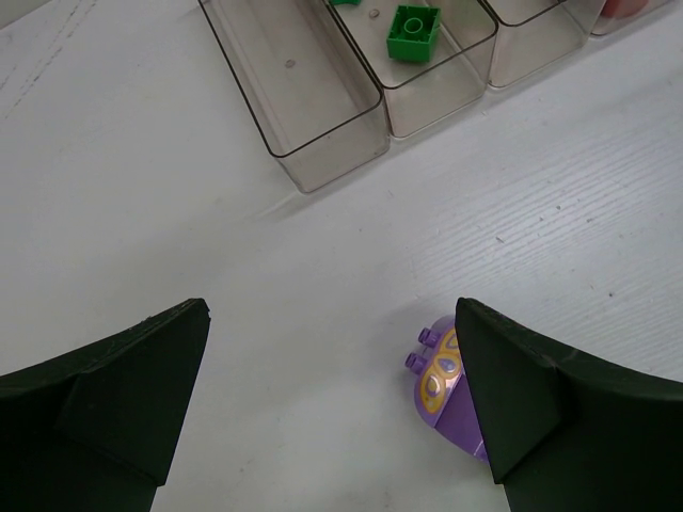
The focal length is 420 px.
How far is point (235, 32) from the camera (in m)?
0.358
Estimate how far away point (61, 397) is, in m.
0.075
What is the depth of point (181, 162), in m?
0.338
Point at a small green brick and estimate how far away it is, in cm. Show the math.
Pixel: (413, 34)
Edge pixels: (391, 30), (437, 36)
Size in the image = √((437 − 391)² + (36 − 30)²) = 46 px
Real size ≈ 3.4 cm
Depth = focal length × real size ÷ size in the image = 420 × 3.4 ÷ 46 = 31.0 cm
